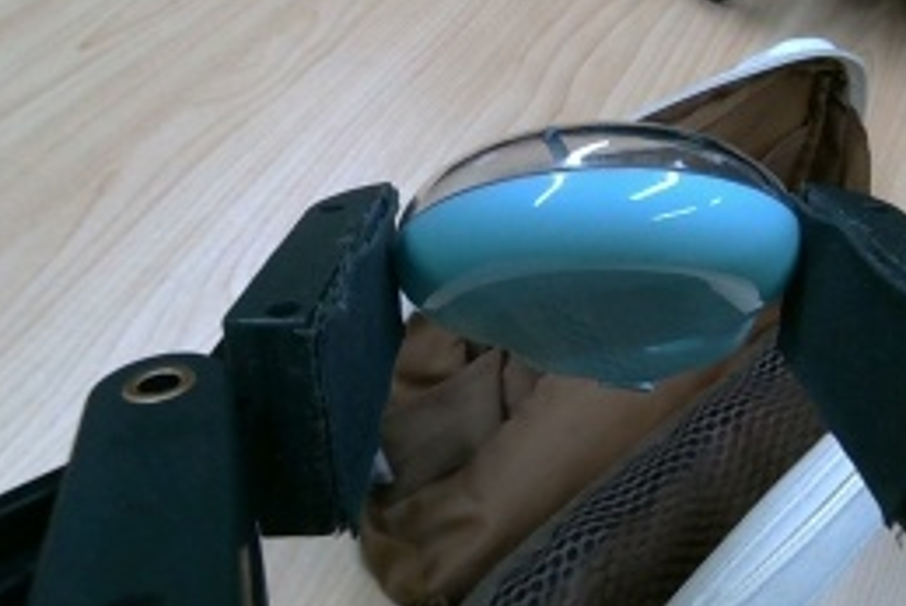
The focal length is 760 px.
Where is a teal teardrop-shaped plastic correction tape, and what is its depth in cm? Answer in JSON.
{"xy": [599, 239], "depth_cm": 8.7}
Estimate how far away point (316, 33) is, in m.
0.35
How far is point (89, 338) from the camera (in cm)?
26.0
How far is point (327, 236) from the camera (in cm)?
9.1
